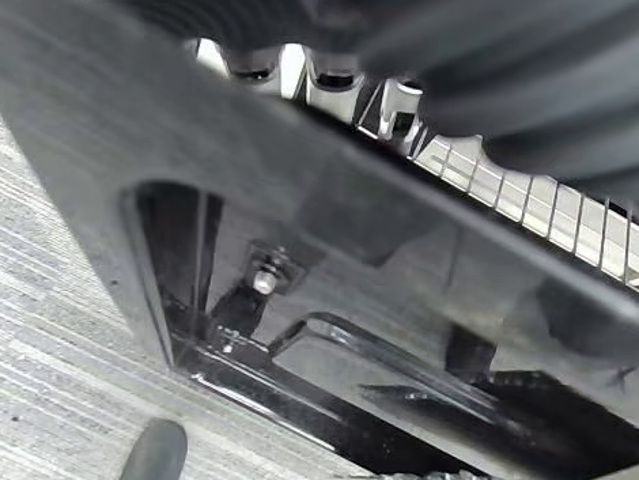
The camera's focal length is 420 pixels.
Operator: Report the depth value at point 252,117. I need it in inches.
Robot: 2.6 in
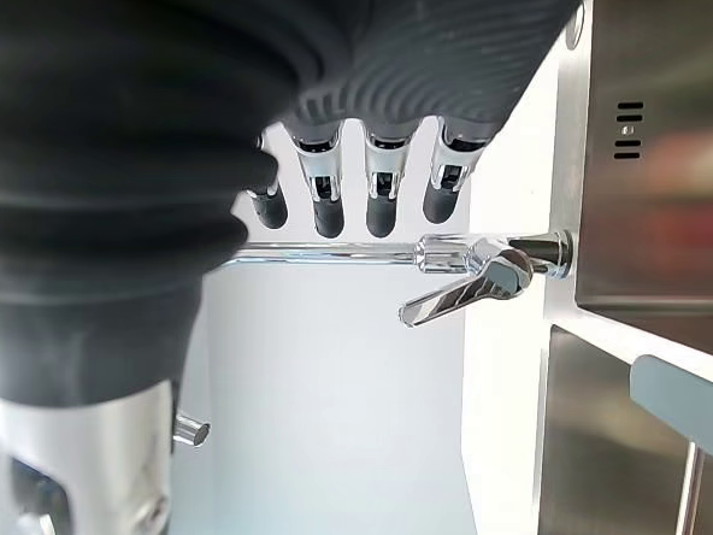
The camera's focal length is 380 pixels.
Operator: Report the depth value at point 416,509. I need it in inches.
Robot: 55.4 in
